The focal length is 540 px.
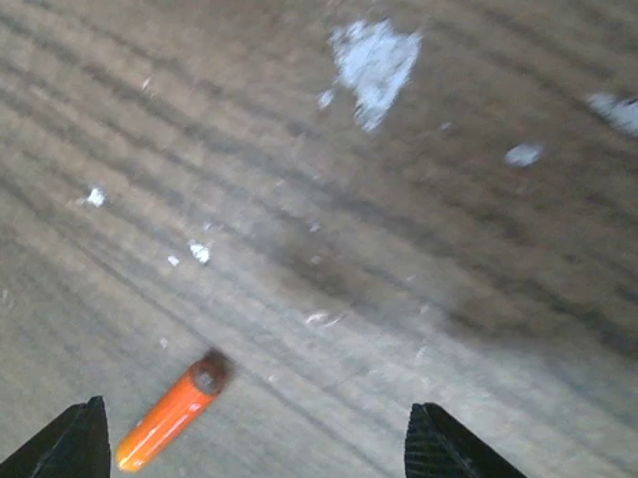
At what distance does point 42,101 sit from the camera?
132 mm

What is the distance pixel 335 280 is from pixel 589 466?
6.4 centimetres

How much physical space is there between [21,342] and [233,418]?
7.5 centimetres

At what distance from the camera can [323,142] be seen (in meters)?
0.112

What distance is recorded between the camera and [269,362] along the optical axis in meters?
0.132

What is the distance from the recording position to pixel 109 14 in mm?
119

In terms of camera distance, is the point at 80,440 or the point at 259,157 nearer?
the point at 80,440

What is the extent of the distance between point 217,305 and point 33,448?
6.5cm

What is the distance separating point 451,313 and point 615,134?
0.044m

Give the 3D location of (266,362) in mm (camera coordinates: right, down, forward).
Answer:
(-13, 31, 133)

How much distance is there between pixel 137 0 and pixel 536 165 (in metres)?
0.090

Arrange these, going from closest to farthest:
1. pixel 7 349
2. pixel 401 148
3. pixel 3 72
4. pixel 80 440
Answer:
pixel 80 440, pixel 401 148, pixel 3 72, pixel 7 349

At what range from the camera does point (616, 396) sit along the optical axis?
0.108 meters

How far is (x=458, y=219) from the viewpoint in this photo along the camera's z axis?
0.108m

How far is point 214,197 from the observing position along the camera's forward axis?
0.406 feet

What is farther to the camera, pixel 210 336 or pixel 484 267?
pixel 210 336

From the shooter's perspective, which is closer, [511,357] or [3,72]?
[511,357]

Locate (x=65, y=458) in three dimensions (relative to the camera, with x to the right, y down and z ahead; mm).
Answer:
(-36, 31, 72)

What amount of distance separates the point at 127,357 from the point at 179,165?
0.060 meters

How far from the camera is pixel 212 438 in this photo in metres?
0.146

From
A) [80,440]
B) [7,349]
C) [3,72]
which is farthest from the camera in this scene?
[7,349]

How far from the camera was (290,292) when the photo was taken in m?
0.125

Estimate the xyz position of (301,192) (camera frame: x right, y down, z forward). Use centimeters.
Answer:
(-0.4, -1.0, 11.7)
